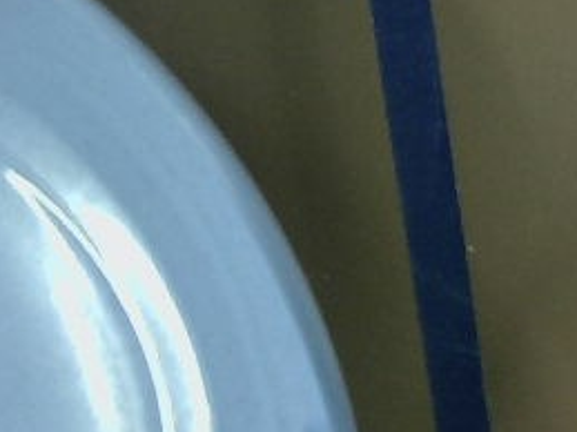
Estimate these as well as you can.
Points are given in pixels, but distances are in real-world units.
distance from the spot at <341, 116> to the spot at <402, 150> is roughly 1.2cm
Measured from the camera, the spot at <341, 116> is 17.6cm away.
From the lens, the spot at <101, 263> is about 17.3cm away.
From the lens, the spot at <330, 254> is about 18.4cm away.
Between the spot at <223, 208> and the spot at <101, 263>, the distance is 2.7cm.
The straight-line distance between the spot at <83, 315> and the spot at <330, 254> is 4.4cm.
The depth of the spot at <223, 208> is 15.8cm.
